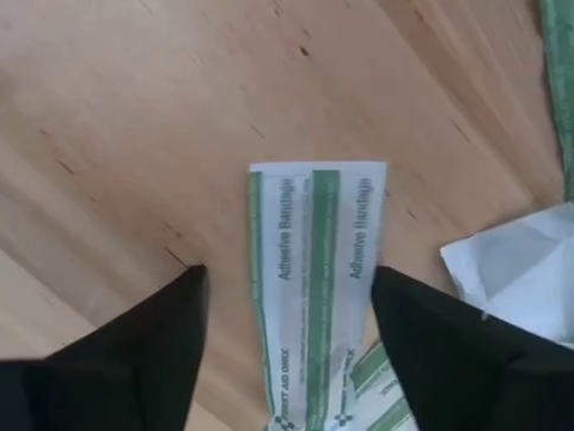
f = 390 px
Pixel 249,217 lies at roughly 0.097 m from the camera.
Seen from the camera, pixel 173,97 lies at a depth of 0.086 m.
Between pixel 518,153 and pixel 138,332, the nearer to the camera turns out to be pixel 138,332.
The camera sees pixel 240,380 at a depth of 0.115 m.
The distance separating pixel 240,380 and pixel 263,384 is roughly 0.007 m.
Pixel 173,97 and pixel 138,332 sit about 0.051 m from each other.
